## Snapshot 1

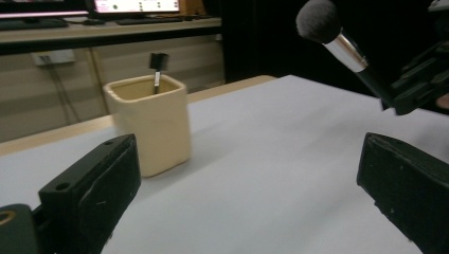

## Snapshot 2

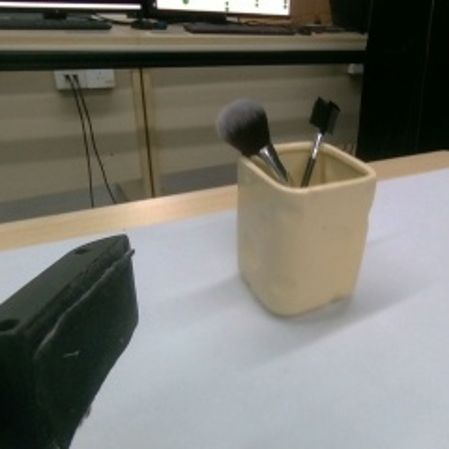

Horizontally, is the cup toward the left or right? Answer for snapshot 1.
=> left
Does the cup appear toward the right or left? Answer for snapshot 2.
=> right
